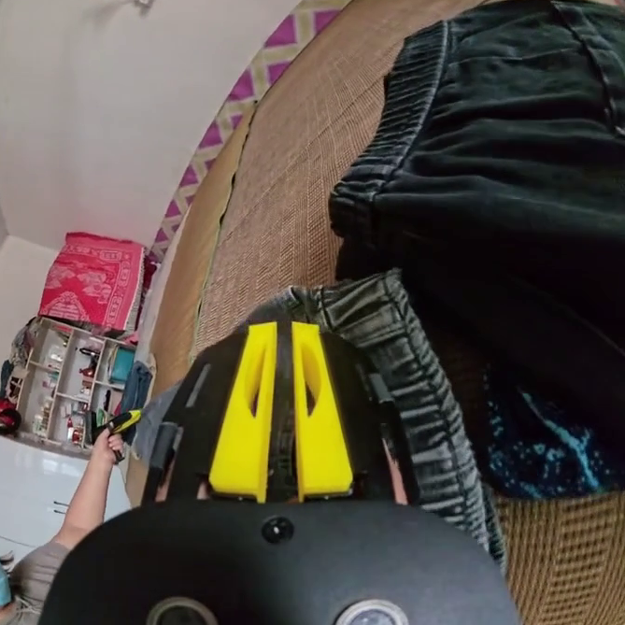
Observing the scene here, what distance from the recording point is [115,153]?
1.715m

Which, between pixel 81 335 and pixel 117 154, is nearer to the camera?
pixel 117 154

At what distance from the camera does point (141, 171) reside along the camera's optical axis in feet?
6.381

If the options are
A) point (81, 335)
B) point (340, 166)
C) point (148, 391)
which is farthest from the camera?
point (81, 335)

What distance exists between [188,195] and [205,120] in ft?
2.656

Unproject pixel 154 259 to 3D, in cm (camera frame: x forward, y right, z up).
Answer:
(300.9, -202.4, 71.6)

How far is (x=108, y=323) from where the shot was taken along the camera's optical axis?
7.807ft

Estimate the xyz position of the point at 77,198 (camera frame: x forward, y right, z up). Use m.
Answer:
(2.010, -2.523, 1.304)

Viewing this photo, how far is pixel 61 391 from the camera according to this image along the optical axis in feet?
6.830

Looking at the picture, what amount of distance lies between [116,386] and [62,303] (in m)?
1.186

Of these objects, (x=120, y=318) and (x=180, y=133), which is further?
(x=120, y=318)

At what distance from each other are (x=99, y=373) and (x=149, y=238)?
1.748 meters

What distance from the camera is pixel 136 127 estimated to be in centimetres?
156.1

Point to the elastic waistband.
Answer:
(404, 375)

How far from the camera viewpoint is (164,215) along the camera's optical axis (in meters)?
2.453

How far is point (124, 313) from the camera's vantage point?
2.507m

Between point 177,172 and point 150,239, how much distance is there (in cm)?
109.5

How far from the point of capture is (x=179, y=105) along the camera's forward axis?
1.485m
